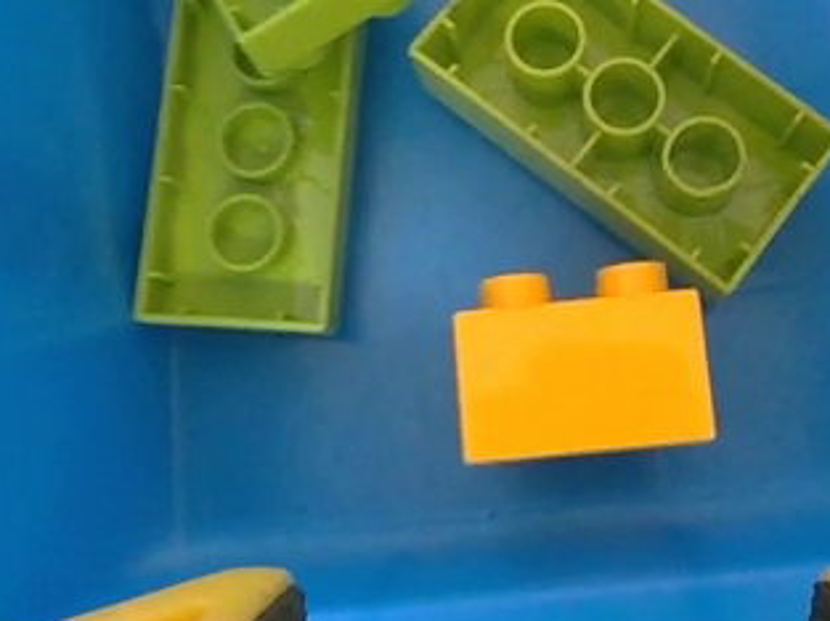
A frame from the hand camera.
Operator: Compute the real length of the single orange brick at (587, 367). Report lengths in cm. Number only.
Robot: 3.2
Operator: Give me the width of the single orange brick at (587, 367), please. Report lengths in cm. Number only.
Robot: 2.0
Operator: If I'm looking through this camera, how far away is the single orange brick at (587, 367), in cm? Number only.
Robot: 13.2
